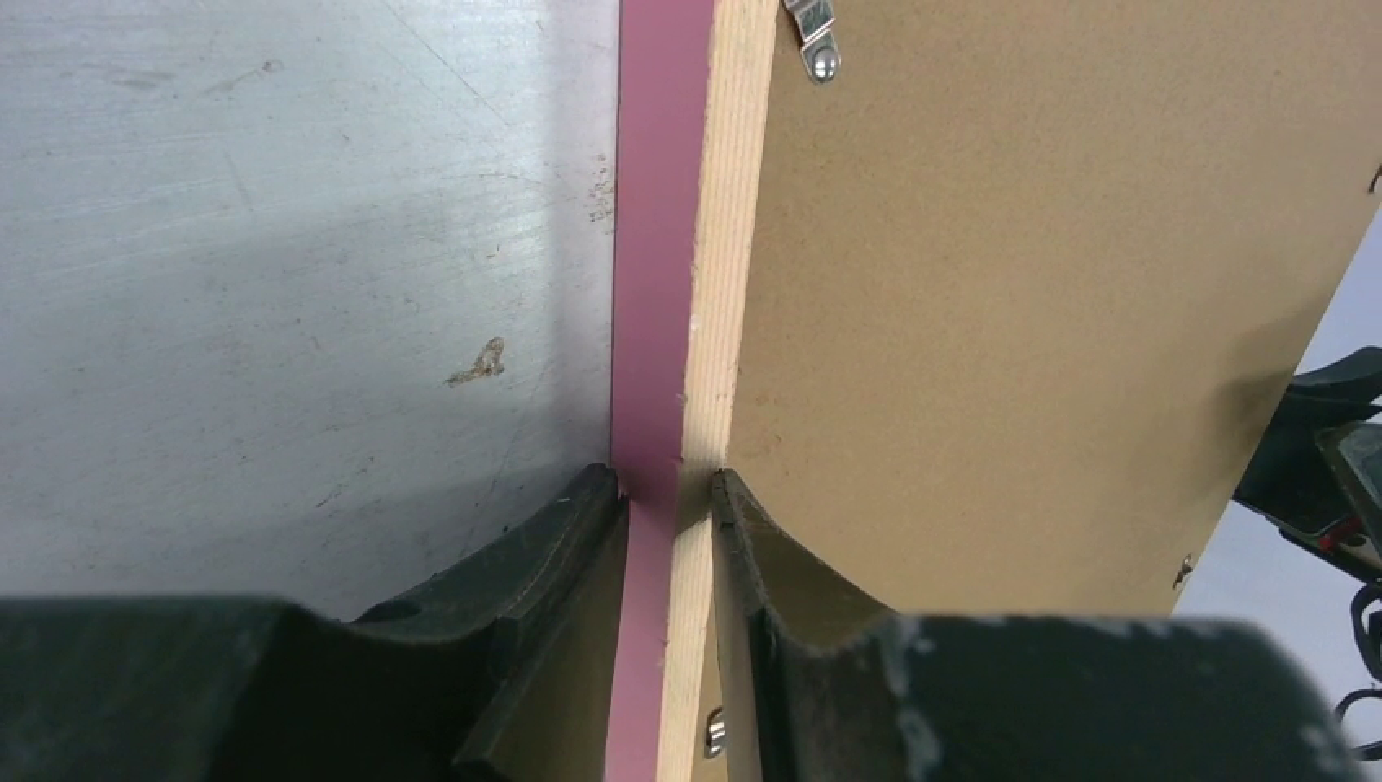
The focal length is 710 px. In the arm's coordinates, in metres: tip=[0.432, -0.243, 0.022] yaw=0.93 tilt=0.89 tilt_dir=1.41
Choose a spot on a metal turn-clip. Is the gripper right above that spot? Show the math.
Metal turn-clip: pixel (810, 36)
Spot straight below the gripper: (663, 479)
Error right in the picture ≈ 0.036 m
Error up in the picture ≈ 0.083 m
Picture right, in the arm's axes = (cos(yaw), sin(yaw)) = (cos(0.93), sin(0.93)) = (0.598, 0.802)
Picture up, in the arm's axes = (-sin(yaw), cos(yaw)) = (-0.802, 0.598)
Move = error right × picture right + error up × picture up = 0.036 × (0.598, 0.802) + 0.083 × (-0.802, 0.598) = (-0.045, 0.079) m
New position = tip + move = (0.432, -0.243) + (-0.045, 0.079) = (0.387, -0.164) m
Distance to move = √((-0.045)² + 0.079²) = 0.091 m
Lined up (within 0.02 m)? 0.091 ≥ 0.02, so no
